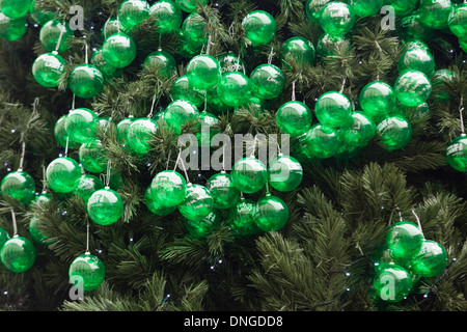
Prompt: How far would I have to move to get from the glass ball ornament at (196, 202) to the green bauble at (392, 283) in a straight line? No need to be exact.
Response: 0.4 metres

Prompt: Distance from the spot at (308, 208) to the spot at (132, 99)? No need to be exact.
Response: 0.5 metres

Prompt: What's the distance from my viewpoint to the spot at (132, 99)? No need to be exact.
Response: 1.9 metres

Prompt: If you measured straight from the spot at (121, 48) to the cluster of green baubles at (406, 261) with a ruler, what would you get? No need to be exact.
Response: 0.8 metres

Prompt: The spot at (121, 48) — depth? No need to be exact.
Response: 1.9 metres

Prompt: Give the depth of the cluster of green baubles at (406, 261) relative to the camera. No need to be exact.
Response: 1.7 metres

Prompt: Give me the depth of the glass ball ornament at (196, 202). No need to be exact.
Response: 1.8 metres

